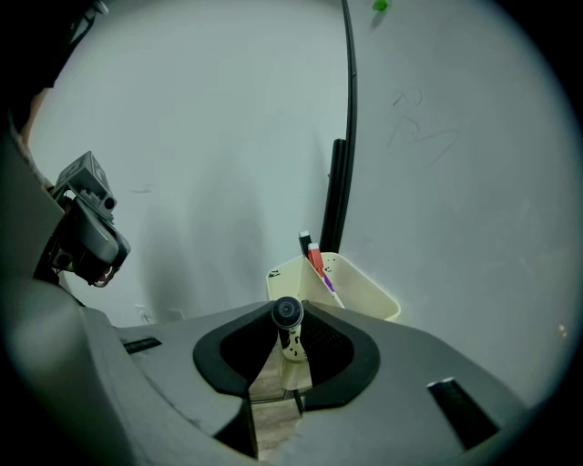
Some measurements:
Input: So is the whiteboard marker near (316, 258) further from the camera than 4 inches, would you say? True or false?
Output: True.
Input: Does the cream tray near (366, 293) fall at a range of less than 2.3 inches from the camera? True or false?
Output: False.
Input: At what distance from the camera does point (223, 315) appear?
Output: Approximately 2.9 inches.
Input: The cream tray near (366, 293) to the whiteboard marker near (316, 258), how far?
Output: My estimate is 2.7 inches.
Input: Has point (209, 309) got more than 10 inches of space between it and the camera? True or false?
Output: True.
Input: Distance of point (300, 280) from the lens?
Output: The camera is 7.2 inches from point (300, 280).
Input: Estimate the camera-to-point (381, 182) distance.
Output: It's about 4.8 inches away.
